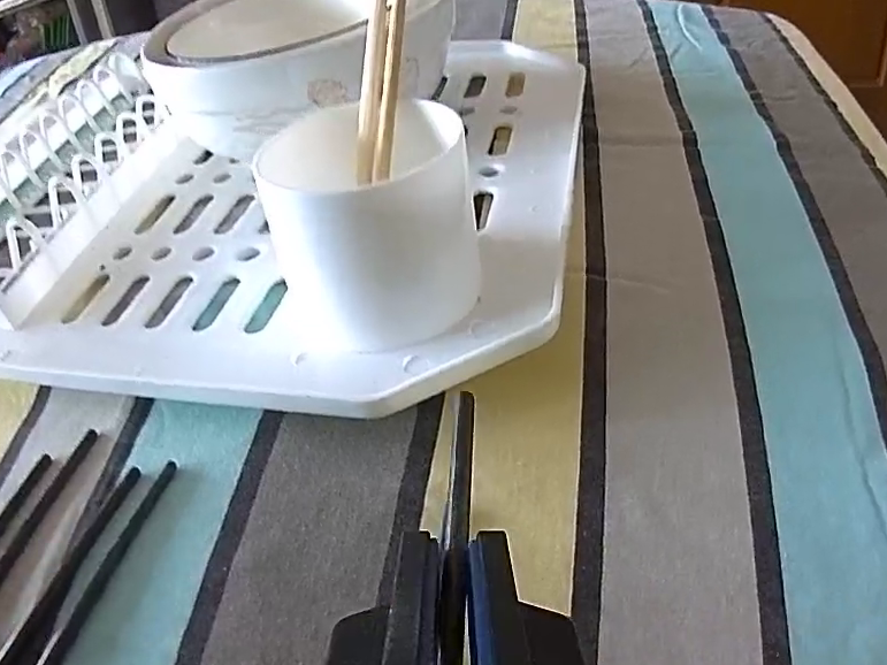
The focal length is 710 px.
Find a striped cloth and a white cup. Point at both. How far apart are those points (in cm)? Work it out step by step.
Striped cloth: at (772, 468), depth ≈ 20.0 cm
White cup: at (382, 266), depth ≈ 20.8 cm
Gap across the image ≈ 13.4 cm
Depth gap = 20.8 - 20.0 = 0.8 cm
Total distance = √(gap across the image² + depth gap²) = √(13.4² + 0.8²) = 13.4 cm
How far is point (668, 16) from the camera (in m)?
0.472
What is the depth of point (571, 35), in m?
0.444
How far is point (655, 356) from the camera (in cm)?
23.7
